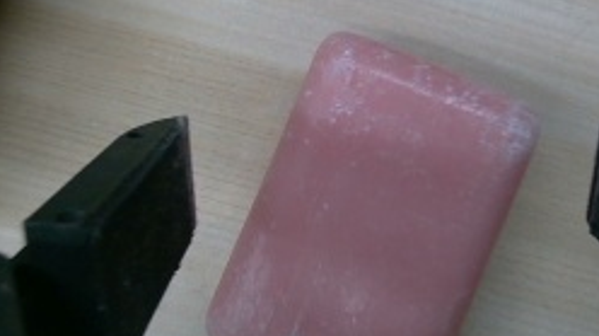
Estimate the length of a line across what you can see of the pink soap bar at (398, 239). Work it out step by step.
Physical span ~ 5.1 cm
Endpoints: (264, 183), (482, 275)
Span in the image = sqrt((482 - 264)**2 + (275 - 183)**2) = 237 px
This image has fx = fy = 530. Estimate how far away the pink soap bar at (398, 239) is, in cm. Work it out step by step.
Depth = focal length * physical span / span in the image = 530 * 5.1 / 237 = 11.4 cm
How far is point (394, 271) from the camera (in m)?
0.111
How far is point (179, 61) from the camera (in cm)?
14.7
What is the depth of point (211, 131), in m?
0.145
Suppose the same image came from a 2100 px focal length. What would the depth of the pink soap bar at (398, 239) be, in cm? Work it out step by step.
Depth = focal length * physical span / span in the image = 2100 * 5.1 / 237 = 45.2 cm
